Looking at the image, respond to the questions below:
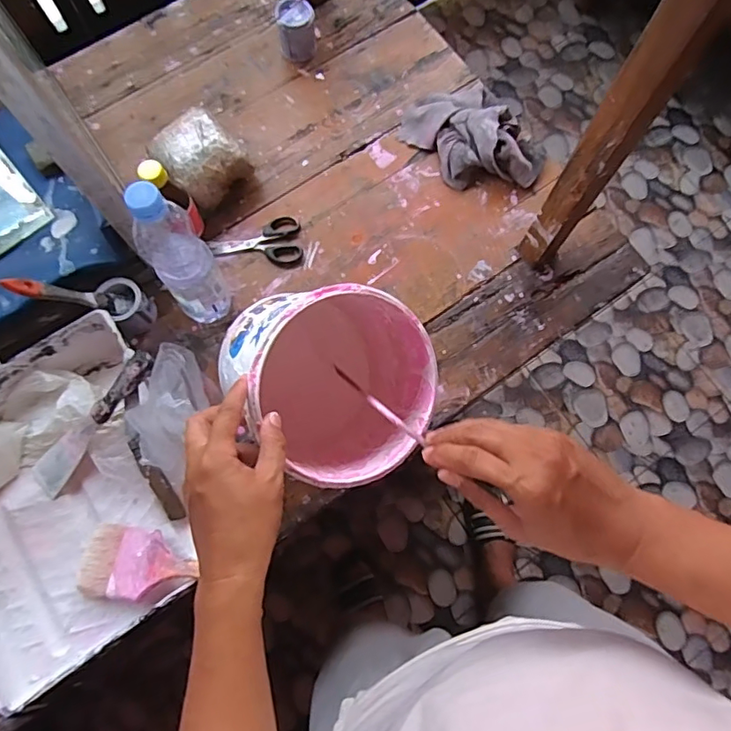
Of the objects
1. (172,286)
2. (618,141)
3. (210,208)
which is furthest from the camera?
(210,208)

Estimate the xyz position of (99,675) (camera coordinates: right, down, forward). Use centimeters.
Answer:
(-61.0, 70.9, 120.2)

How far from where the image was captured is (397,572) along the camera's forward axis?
1299 mm

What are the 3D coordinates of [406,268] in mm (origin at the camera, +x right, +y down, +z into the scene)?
(57, -136, 734)

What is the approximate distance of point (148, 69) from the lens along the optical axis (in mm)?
811

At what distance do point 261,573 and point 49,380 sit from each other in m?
0.42

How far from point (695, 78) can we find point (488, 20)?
688 millimetres

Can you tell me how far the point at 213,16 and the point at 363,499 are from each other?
104.8 centimetres

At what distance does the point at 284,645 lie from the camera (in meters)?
1.27

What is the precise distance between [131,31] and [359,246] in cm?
51.6

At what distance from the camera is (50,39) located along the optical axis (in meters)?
1.19

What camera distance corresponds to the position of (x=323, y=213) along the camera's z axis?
74.8 centimetres

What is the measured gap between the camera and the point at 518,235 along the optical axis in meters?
0.74

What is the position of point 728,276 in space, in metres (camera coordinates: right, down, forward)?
(1.070, -0.262, 1.528)

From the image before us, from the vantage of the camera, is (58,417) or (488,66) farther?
(488,66)

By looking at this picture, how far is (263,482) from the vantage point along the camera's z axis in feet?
1.29

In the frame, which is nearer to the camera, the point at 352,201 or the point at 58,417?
the point at 58,417

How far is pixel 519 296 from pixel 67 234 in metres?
0.61

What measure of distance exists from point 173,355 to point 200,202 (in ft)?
0.83

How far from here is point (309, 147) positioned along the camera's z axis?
2.565 ft

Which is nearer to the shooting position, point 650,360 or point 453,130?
point 453,130

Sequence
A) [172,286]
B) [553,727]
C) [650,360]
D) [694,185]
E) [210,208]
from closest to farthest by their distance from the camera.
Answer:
[553,727] → [172,286] → [210,208] → [650,360] → [694,185]

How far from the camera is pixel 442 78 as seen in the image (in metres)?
0.81
